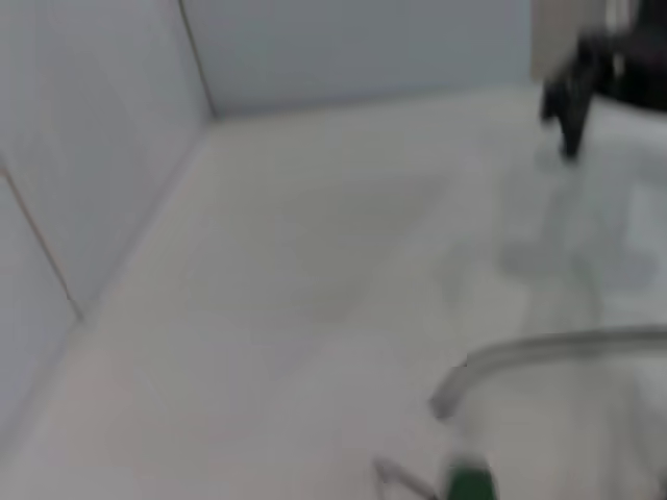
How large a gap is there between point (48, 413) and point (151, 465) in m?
0.091

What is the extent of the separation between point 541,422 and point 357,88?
1.482ft

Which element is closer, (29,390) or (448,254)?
(29,390)

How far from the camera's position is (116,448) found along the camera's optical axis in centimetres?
40.1

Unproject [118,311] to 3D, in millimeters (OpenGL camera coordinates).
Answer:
(-166, -47, -508)

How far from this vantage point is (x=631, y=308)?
0.426 metres

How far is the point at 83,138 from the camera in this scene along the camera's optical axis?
47.8 cm

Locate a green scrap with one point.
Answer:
(471, 485)

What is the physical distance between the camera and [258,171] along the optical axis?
67.4 cm

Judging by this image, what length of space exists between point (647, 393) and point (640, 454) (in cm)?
4.4

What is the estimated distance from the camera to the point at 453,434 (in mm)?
366

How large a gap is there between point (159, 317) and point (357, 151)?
287 millimetres

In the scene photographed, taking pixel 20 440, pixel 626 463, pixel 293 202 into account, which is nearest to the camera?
pixel 626 463

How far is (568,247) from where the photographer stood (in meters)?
0.486

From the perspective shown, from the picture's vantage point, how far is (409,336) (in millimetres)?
435

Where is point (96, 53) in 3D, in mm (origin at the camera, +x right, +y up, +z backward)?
(-181, 157, -505)

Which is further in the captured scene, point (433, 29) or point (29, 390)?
point (433, 29)

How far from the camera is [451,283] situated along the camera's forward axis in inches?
18.64
